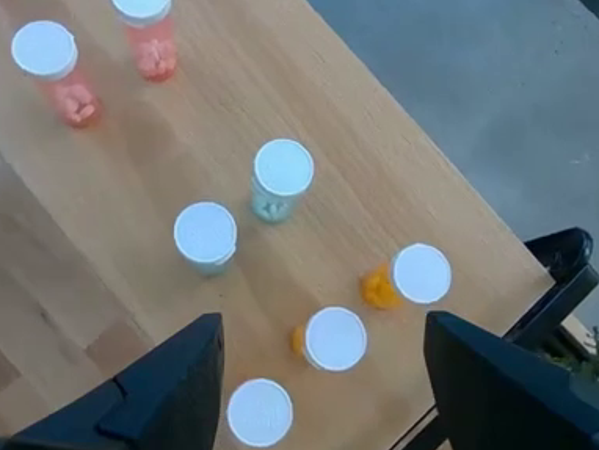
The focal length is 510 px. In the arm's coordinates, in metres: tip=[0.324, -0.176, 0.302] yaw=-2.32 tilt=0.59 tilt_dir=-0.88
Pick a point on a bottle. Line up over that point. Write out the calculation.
Bottle: at (46, 54)
Spot straight below the gripper: (276, 350)
Error right in the image ≈ -0.106 m
Error up in the image ≈ 0.124 m
Image right, in the arm's axes = (cos(yaw), sin(yaw)) = (cos(-2.32), sin(-2.32)) = (-0.681, -0.732)
Image up, in the arm's axes = (-sin(yaw), cos(yaw)) = (0.732, -0.681)
Move = error right * image right + error up * image up = -0.106 * (-0.681, -0.732) + 0.124 * (0.732, -0.681) = (0.163, -0.007) m
Goal = tip + move = (0.324, -0.176) + (0.163, -0.007) = (0.487, -0.183) m
Distance to move = sqrt(0.163^2 + (-0.007)^2) = 0.163 m
Lined up already (within 0.02 m)? 0.163 >= 0.02, so no
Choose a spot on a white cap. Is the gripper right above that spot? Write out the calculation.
White cap: at (259, 411)
Spot straight below the gripper: (276, 350)
Error right in the image ≈ -0.011 m
Error up in the image ≈ -0.025 m
Image right, in the arm's axes = (cos(yaw), sin(yaw)) = (cos(-2.32), sin(-2.32)) = (-0.681, -0.732)
Image up, in the arm's axes = (-sin(yaw), cos(yaw)) = (0.732, -0.681)
Move = error right * image right + error up * image up = -0.011 * (-0.681, -0.732) + (-0.025) * (0.732, -0.681) = (-0.011, 0.025) m
Goal = tip + move = (0.324, -0.176) + (-0.011, 0.025) = (0.313, -0.151) m
Distance to move = sqrt((-0.011)^2 + 0.025^2) = 0.027 m
Lined up (within 0.02 m)? 0.027 >= 0.02, so no
